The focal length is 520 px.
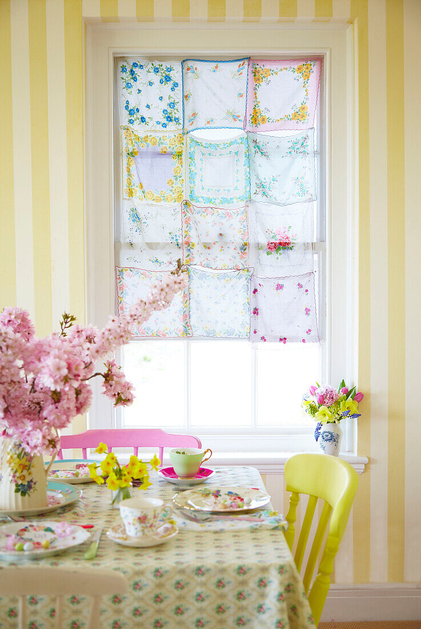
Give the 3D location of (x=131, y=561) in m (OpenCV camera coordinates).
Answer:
(-0.16, 0.50, 1.06)

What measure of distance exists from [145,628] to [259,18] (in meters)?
2.43

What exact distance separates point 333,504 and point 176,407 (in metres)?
1.21

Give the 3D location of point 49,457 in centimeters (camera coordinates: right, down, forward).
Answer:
(-65, 58, 212)

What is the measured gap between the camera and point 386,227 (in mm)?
2412

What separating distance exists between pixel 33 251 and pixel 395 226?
1.67 meters

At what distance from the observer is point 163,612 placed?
1.03 m

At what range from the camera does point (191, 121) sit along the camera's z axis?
2.49 meters

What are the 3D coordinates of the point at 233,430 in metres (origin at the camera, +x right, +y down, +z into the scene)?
(0.11, 0.57, 2.55)

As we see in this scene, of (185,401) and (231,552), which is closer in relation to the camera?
(231,552)

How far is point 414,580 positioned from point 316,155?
204cm

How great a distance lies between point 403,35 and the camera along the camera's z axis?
2.41 meters

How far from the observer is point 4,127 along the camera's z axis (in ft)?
7.88

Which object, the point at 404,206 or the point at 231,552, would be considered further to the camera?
the point at 404,206

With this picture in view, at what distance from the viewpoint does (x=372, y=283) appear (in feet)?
7.91

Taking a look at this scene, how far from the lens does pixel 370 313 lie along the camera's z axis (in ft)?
7.90

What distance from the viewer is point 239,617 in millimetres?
1043

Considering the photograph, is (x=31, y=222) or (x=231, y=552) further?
(x=31, y=222)

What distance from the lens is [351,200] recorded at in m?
2.48

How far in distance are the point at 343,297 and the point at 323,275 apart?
145 millimetres

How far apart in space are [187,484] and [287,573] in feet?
1.90
